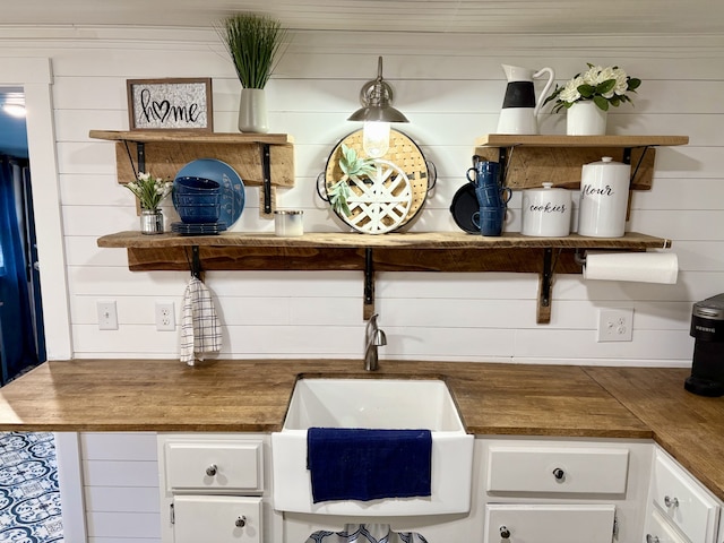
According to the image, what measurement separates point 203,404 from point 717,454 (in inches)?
54.7

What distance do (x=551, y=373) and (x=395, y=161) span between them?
948 mm

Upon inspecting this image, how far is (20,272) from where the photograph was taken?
4359 mm

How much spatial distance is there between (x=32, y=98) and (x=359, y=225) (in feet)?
4.05

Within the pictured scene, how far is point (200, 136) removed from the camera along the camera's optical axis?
5.32 feet

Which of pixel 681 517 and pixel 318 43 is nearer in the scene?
pixel 681 517

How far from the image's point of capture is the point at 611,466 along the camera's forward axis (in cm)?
141

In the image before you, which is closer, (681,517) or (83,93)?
(681,517)

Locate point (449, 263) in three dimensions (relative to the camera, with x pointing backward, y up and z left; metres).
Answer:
(-1.87, 0.03, -0.33)

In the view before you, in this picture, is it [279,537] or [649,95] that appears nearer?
[279,537]

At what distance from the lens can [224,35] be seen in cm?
175

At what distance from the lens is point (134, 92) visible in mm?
1767

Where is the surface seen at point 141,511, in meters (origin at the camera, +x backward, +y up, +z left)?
(-2.00, -0.95, 0.87)

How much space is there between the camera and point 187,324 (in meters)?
1.81

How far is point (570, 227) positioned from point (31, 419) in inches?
71.6

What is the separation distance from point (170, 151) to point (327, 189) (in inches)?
22.9

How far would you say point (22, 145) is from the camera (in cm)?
392

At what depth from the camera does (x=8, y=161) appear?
4.14 meters

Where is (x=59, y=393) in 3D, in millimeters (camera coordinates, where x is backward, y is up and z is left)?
(-1592, -383, 954)

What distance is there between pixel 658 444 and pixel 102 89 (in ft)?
6.88

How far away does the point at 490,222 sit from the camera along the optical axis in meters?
1.67
